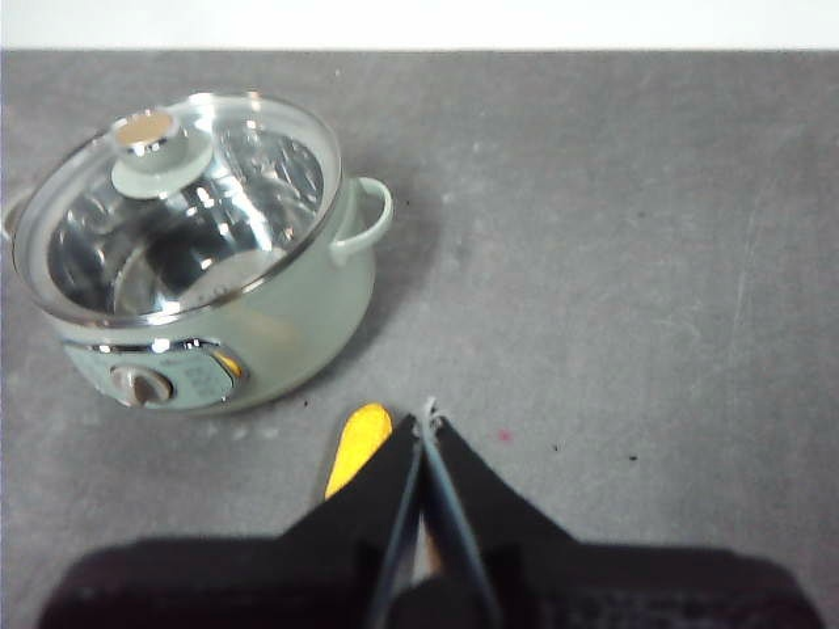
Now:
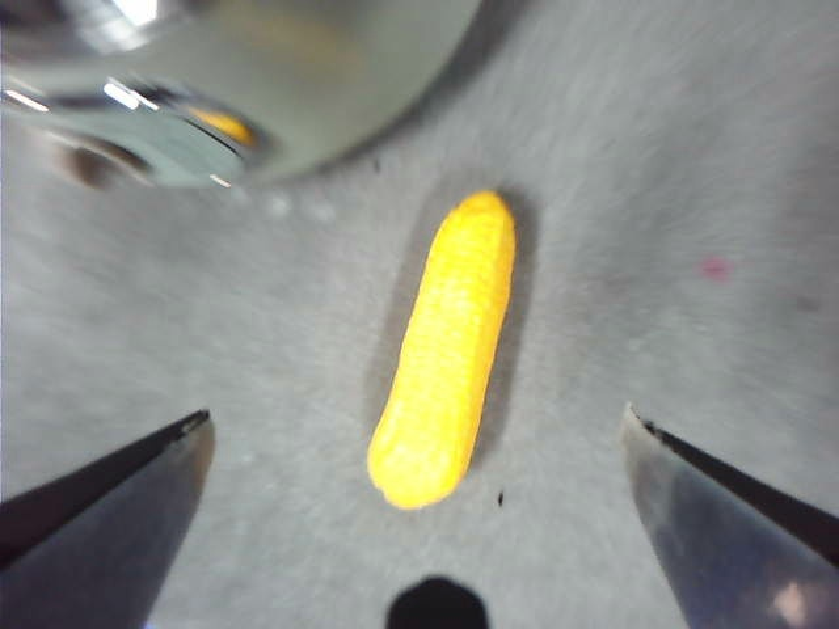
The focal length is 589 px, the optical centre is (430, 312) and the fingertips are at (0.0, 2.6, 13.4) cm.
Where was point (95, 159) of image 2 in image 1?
[143, 385]
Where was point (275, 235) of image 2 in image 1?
[237, 451]
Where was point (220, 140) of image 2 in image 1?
[226, 372]
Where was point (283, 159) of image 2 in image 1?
[255, 391]
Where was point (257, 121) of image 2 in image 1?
[246, 363]
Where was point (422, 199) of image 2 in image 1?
[334, 418]
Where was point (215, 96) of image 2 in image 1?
[229, 345]
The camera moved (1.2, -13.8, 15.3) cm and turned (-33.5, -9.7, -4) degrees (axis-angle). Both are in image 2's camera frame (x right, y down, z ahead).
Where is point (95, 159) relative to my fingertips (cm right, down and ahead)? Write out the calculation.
In image 1: (143, 385)
Lens distortion: small
Without the rotation = (143, 385) rotated by (33.5, 9.7, 4) degrees = (244, 7)
Parallax in y = 7 − 159 = -152 px
Pixels from centre = 7 − 312 = -305 px
Depth = (focal length × move down − pixels from centre × move ahead) ÷ parallax = (589 × (-13.8) − (-305) × 15.3) ÷ (-152) = (-8128.2 − (-4666.5)) ÷ (-152) = -3461.7 ÷ (-152) = 22.8 cm
Right of the camera = (x − centre x) × depth ÷ focal length = (95 − 430) × 22.8 ÷ 589 = -13.0 cm
Down from the camera = (y − centre y) × depth ÷ focal length = (159 − 312) × 22.8 ÷ 589 = -5.9 cm
From the fingertips = (right, down, depth) − fingertips = (-13.0, -5.9, 22.8) − (0.0, 2.6, 13.4) = (-13.0, -8.5, 9.4) cm
Would closing now pinch that exact spot? no
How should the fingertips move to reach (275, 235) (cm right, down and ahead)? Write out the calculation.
In image 1: (237, 451)
Lens distortion: small
Without the rotation = (237, 451) rotated by (33.5, 9.7, 4) degrees = (343, 85)
Parallax in y = 85 − 235 = -150 px
Pixels from centre = 85 − 312 = -227 px
Depth = (focal length × move down − pixels from centre × move ahead) ÷ parallax = (589 × (-13.8) − (-227) × 15.3) ÷ (-150) = (-8128.2 − (-3473.1)) ÷ (-150) = -4655.1 ÷ (-150) = 31.0 cm
Right of the camera = (x − centre x) × depth ÷ focal length = (275 − 430) × 31.0 ÷ 589 = -8.2 cm
Down from the camera = (y − centre y) × depth ÷ focal length = (235 − 312) × 31.0 ÷ 589 = -4.1 cm
From the fingertips = (right, down, depth) − fingertips = (-8.2, -4.1, 31.0) − (0.0, 2.6, 13.4) = (-8.2, -6.7, 17.6) cm
Would closing now pinch that exact spot? no
